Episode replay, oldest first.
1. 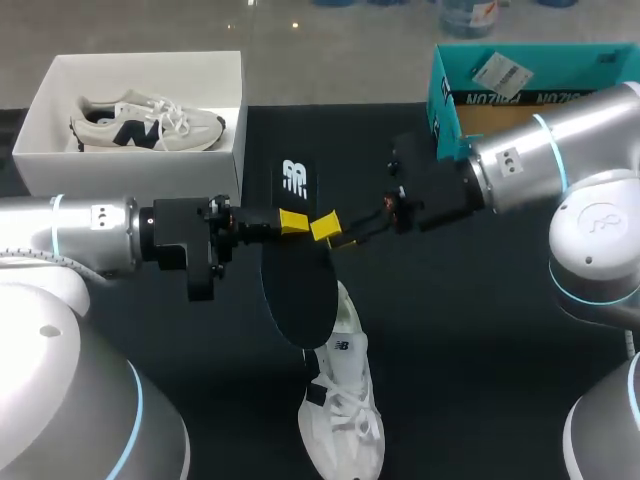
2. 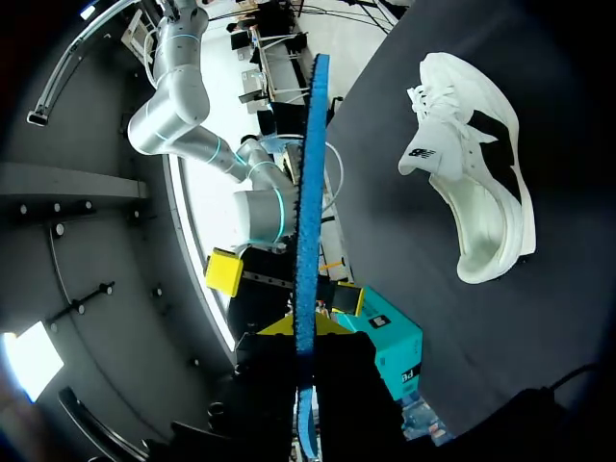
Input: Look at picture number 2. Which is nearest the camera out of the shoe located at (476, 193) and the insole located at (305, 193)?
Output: insole
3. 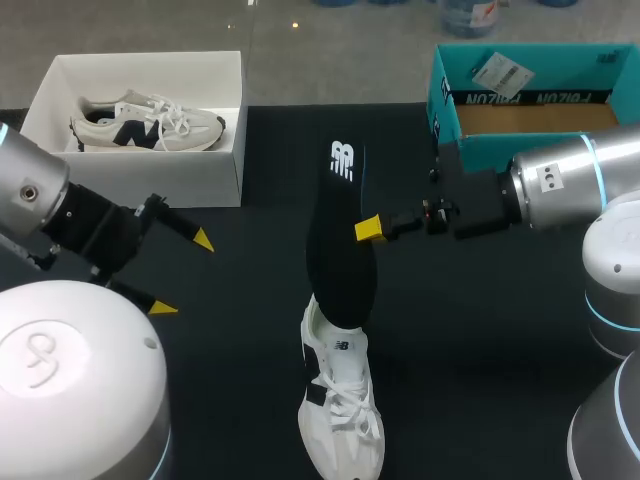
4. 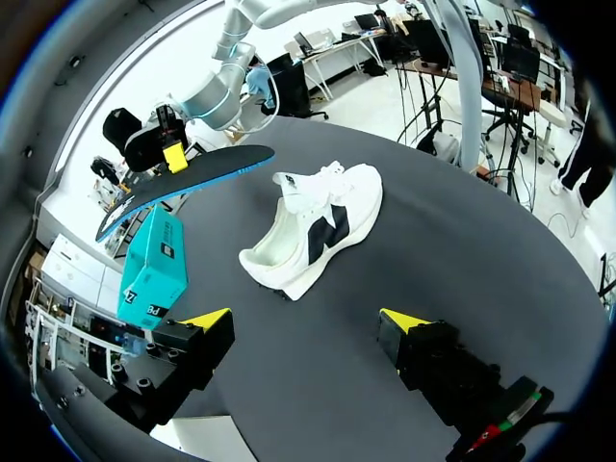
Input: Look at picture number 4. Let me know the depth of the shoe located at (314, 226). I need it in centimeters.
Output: 30
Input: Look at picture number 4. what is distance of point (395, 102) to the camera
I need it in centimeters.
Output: 185
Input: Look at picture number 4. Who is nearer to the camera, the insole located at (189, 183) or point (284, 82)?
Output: insole located at (189, 183)
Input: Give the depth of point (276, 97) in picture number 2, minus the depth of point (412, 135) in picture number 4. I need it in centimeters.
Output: 143
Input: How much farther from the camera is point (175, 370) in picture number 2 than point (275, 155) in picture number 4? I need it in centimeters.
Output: 155
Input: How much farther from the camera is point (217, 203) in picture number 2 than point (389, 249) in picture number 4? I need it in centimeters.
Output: 275
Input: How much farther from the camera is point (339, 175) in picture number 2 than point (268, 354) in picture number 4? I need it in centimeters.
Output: 49
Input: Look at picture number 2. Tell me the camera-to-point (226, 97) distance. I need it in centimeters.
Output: 282
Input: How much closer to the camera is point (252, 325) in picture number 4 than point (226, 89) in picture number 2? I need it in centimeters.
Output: 243
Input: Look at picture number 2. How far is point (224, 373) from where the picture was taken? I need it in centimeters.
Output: 316
